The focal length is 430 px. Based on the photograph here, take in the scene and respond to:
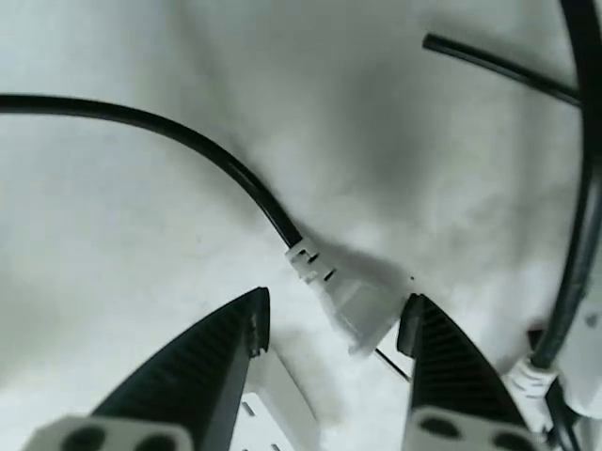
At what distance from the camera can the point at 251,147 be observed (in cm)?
11.8

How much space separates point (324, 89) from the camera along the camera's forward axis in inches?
4.12

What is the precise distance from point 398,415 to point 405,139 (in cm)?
11.7

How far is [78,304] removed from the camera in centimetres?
17.1

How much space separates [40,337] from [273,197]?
13.5 cm

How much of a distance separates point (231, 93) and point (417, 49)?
0.151 ft

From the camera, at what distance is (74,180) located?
13.8 centimetres

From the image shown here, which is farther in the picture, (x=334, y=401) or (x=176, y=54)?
(x=334, y=401)

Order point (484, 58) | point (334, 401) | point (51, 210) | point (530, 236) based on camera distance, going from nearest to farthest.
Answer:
point (484, 58), point (530, 236), point (51, 210), point (334, 401)

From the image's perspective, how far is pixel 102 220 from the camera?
0.145m

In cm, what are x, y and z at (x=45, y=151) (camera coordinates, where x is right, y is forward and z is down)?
(-7.8, 13.4, -2.1)

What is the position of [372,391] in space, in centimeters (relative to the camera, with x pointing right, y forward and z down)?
(2.9, 16.5, 6.6)

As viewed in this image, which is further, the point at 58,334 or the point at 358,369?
the point at 58,334

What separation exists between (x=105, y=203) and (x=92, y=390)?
0.364 ft

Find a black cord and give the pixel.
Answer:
(189,141)

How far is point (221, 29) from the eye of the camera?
102 millimetres

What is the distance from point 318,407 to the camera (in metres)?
0.176

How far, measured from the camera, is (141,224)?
14.3 cm
